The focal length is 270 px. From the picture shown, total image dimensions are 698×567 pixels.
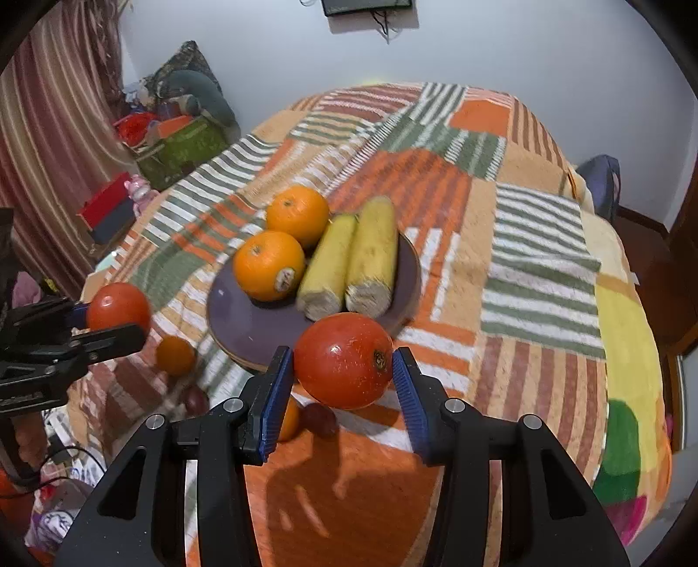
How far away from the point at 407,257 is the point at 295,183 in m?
0.197

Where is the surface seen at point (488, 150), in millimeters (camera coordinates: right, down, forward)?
(238, -225, 348)

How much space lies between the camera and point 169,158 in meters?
1.140

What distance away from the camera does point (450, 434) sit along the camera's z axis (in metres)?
0.065

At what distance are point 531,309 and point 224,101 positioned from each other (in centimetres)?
171.6

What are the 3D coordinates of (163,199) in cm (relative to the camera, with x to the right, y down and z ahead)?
(-31.6, -16.0, 38.3)

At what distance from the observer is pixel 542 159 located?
330 mm

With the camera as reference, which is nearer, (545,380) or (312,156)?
(545,380)

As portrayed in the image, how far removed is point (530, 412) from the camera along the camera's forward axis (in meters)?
0.137

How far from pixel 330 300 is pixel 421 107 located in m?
0.489

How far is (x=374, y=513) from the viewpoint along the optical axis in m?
0.112

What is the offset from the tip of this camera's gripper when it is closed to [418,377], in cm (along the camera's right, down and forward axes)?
(2.7, -0.4, -3.7)

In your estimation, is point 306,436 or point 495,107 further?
point 495,107

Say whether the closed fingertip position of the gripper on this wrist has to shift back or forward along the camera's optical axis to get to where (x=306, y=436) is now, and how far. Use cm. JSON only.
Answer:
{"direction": "forward", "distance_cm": 2.3}

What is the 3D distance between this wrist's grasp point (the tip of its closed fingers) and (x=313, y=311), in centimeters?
8.3

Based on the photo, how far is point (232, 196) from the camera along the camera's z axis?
0.358 m

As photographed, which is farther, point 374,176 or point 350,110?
point 350,110

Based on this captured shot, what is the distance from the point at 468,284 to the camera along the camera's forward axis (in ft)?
0.708

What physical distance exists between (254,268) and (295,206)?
7.6 cm

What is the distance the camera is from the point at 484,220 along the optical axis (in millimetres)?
255

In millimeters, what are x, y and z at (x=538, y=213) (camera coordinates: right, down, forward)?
(234, -90, 248)

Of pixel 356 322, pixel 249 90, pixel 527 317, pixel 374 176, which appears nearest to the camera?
pixel 356 322

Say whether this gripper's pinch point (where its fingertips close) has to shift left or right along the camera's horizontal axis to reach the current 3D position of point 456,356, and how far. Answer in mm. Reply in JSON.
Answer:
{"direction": "right", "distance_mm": 80}

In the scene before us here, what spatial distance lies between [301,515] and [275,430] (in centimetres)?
9.2

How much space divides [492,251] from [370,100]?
468 mm

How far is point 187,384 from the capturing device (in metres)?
0.193

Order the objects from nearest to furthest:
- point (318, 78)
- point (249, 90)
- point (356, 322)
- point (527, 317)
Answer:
1. point (356, 322)
2. point (527, 317)
3. point (318, 78)
4. point (249, 90)
